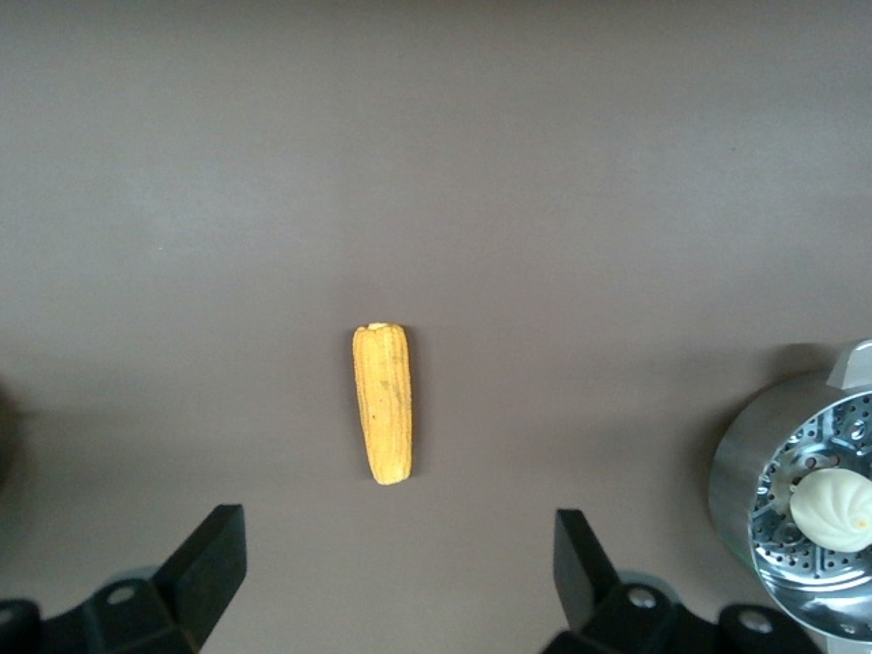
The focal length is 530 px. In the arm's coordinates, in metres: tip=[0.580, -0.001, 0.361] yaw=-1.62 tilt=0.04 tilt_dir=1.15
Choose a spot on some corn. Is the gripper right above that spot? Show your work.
Corn: pixel (379, 348)
Where the gripper would land: (437, 351)
Offset right in the picture ~ -0.051 m
Offset up in the picture ~ 0.011 m
Picture right, in the arm's axes = (cos(yaw), sin(yaw)) = (cos(-1.62), sin(-1.62)) = (-0.049, -0.999)
Picture up, in the arm's axes = (-sin(yaw), cos(yaw)) = (0.999, -0.049)
Move = offset right * picture right + offset up * picture up = -0.051 * (-0.049, -0.999) + 0.011 * (0.999, -0.049) = (0.013, 0.050) m
New position = tip + move = (0.580, -0.001) + (0.013, 0.050) = (0.593, 0.049) m
Distance to move = sqrt(0.013**2 + 0.050**2) = 0.052 m
Lined up (within 0.02 m)? 0.052 >= 0.02, so no
